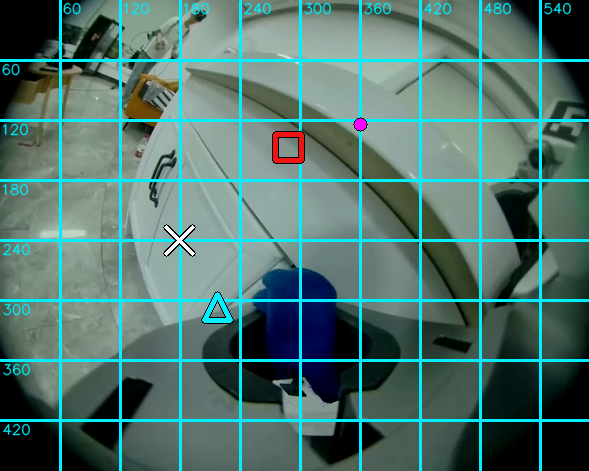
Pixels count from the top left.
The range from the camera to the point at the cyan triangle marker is 6.4 inches.
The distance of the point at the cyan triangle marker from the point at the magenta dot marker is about 9.5 inches.
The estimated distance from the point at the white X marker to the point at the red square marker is 8.5 inches.
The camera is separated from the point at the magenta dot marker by 2.5 inches.
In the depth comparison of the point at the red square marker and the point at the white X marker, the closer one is the point at the red square marker.
